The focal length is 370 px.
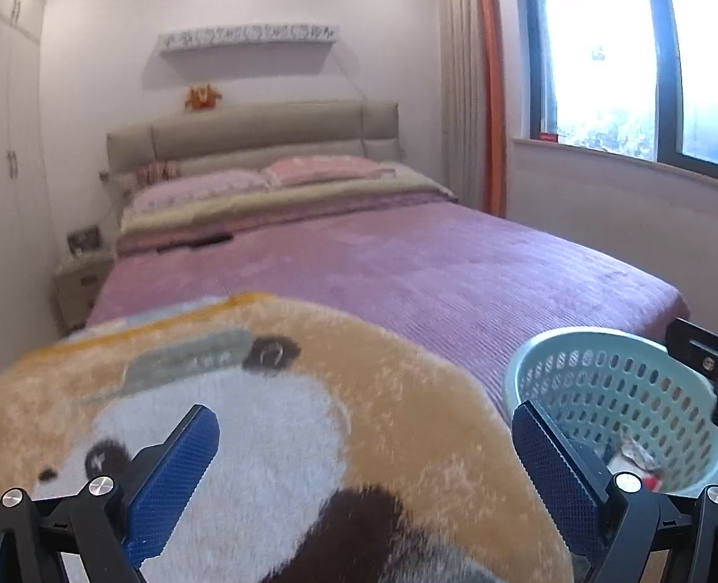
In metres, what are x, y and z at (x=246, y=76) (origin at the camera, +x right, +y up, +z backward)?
(-0.715, 1.366, -1.968)

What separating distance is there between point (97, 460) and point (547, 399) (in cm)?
48.1

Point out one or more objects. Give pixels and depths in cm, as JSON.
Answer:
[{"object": "panda blanket", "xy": [259, 406], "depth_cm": 27.1}]

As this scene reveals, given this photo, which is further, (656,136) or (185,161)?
(185,161)

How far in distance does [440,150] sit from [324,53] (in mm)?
1178

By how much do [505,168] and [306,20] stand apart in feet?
5.556

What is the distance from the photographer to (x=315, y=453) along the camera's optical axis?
230 mm

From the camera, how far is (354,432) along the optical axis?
24.6 cm

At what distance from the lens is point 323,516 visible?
0.607 feet

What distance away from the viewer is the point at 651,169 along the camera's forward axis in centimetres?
131.3

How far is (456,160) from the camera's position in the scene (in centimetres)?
253.1

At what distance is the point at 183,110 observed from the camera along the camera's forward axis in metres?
1.872

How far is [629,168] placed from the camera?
1.431 metres

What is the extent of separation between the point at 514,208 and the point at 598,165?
28.40 inches

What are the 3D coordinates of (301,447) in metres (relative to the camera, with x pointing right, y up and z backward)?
(-0.040, -0.106, -0.234)

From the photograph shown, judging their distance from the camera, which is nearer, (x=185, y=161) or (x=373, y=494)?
(x=373, y=494)

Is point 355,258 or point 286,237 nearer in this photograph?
point 355,258

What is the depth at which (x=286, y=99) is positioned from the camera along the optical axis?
6.994 ft
